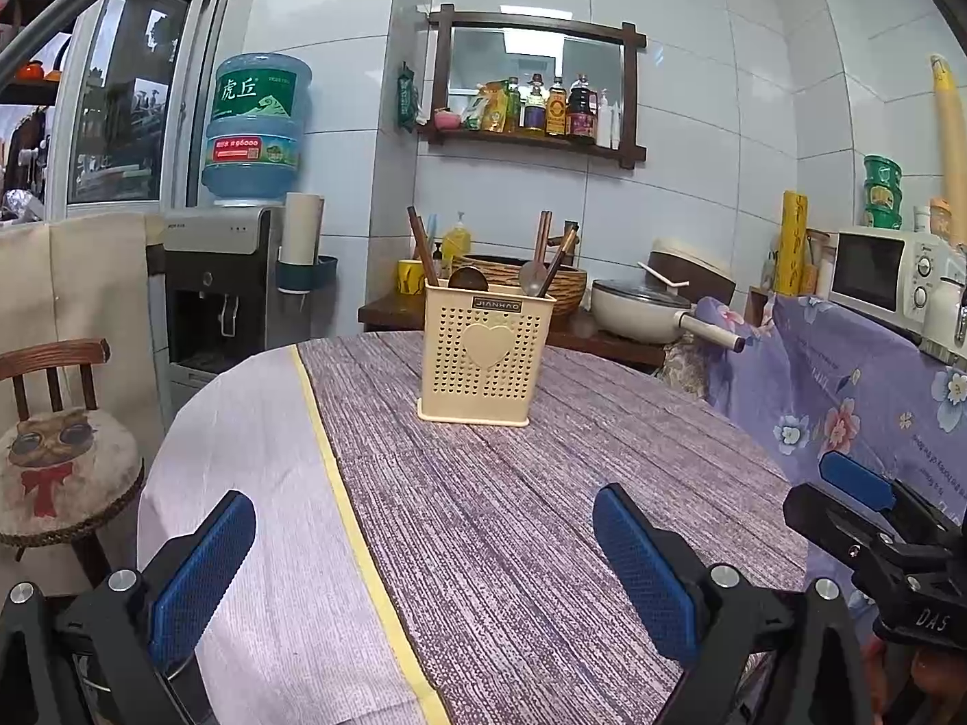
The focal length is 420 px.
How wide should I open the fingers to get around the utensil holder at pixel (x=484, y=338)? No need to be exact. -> 13 cm
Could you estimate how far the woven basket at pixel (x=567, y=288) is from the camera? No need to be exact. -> 101 cm
